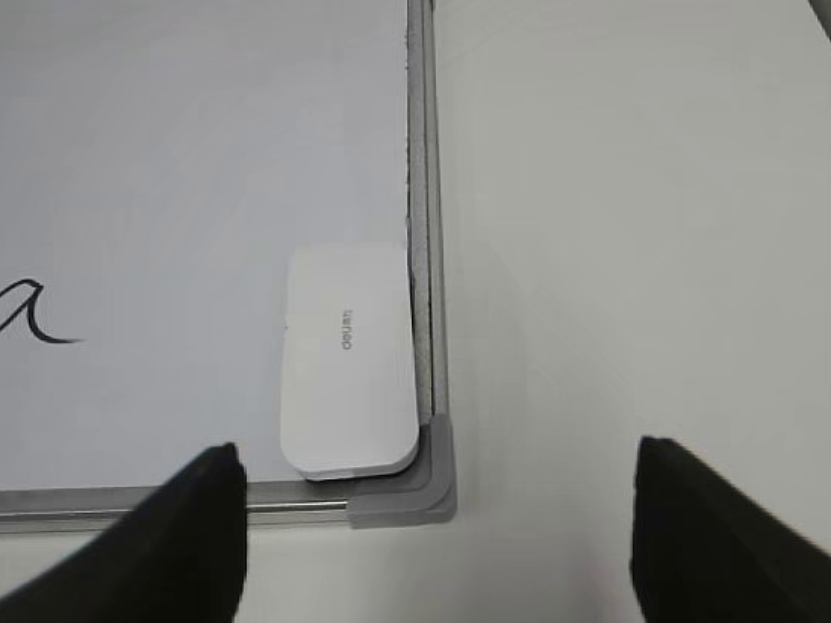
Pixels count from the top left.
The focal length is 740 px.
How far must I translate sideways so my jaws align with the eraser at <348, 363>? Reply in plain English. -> The lateral shift required before the jaws line up with the eraser at <348, 363> is 0.034 metres to the left.
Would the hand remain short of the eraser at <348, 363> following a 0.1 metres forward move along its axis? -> Yes.
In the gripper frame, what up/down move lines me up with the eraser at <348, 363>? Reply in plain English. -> In the gripper's own frame, the vertical correction needed to align with the eraser at <348, 363> is 0.066 metres down.
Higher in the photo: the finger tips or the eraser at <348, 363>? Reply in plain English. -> The eraser at <348, 363> is higher in the photo.
